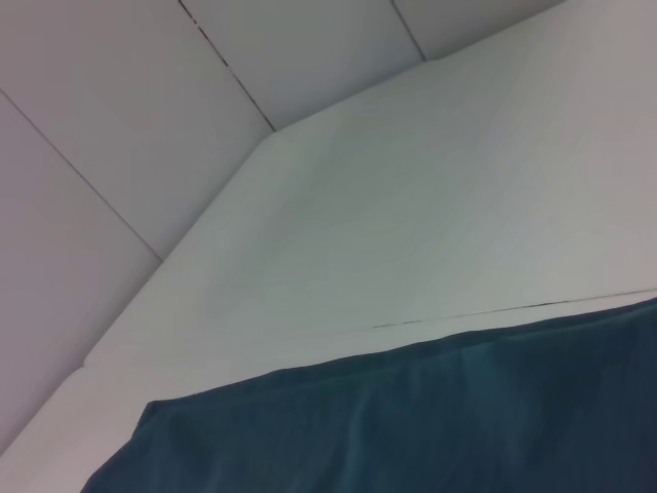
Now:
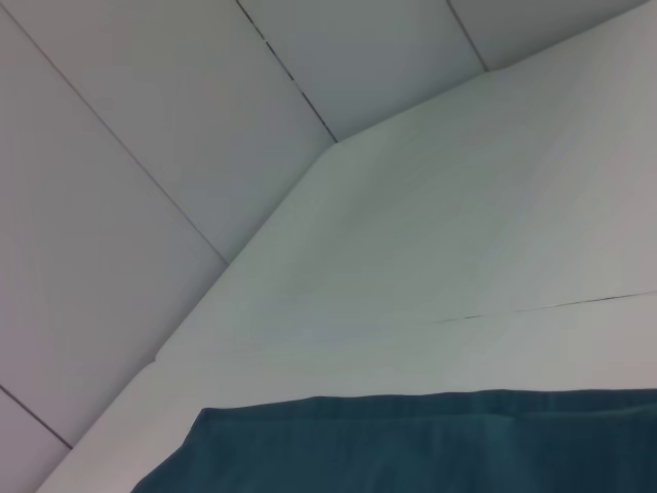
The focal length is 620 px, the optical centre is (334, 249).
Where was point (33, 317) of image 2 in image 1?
out of view
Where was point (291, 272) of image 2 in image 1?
[226, 271]
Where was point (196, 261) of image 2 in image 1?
[127, 258]
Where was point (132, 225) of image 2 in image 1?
[55, 222]
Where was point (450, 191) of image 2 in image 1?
[388, 187]
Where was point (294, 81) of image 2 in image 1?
[228, 68]
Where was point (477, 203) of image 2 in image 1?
[416, 200]
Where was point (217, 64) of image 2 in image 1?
[145, 49]
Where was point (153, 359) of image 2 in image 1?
[81, 364]
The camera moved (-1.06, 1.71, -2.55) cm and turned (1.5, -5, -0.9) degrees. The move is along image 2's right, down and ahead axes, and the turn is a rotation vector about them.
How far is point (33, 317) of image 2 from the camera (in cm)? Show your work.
Match in image 1: out of view, so can't triangulate
Depth ≈ 87.8 cm
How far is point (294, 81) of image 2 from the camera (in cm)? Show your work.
Match in image 1: (228, 68)
Lens distortion: small
Corrected for the turn = (228, 68) rotated by (-1.5, 5, 0.9) degrees = (286, 86)
Disparity in x = 286 − 294 = -8 px, too small to triangulate
Depth ≈ 125.0 cm
